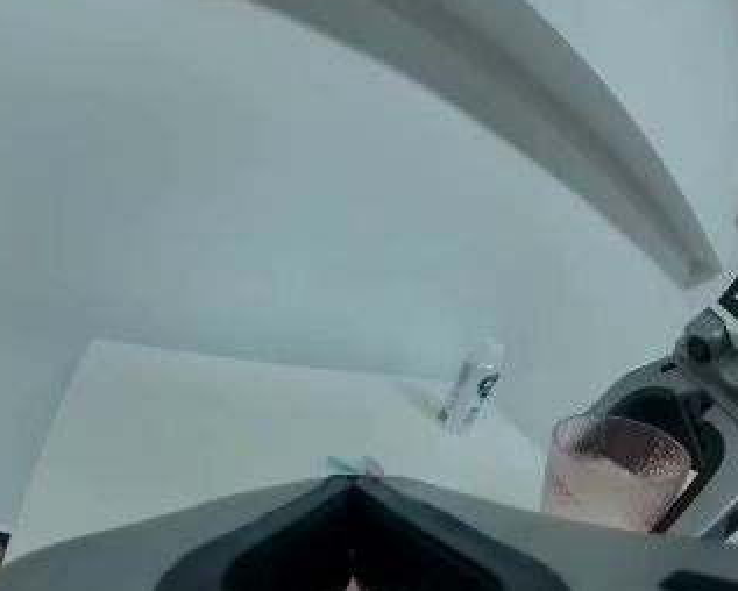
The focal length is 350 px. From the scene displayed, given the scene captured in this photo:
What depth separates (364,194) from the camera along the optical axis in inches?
24.36

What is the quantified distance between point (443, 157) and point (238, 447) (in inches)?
24.07

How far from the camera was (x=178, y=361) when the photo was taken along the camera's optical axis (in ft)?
1.632

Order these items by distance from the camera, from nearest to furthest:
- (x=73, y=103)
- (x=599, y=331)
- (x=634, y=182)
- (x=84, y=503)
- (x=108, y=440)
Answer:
1. (x=84, y=503)
2. (x=108, y=440)
3. (x=73, y=103)
4. (x=634, y=182)
5. (x=599, y=331)

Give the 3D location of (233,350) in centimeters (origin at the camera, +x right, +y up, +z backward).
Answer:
(-24.6, -10.0, -60.9)

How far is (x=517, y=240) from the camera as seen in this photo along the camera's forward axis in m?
0.813

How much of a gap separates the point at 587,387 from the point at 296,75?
1.409 meters

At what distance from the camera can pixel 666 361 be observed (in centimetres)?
19.6

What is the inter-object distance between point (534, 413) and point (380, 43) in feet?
3.796

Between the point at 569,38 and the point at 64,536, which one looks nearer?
the point at 64,536

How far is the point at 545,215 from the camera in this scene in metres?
0.828

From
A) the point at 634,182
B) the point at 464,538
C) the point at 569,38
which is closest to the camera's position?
the point at 464,538

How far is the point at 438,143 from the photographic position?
0.645m

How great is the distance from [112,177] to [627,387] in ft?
2.132

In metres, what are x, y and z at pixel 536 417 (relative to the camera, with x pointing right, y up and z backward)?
(0.593, -0.426, -1.141)

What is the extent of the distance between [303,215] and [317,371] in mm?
287

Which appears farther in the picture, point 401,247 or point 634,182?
point 634,182

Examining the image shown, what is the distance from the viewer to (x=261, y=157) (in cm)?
52.5

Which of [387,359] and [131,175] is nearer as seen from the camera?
[131,175]

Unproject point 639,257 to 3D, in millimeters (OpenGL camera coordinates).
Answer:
(973, 144, -1104)

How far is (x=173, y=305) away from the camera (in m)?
0.539

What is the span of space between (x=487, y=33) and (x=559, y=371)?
3.302 feet

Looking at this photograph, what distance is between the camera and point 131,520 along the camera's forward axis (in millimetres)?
242
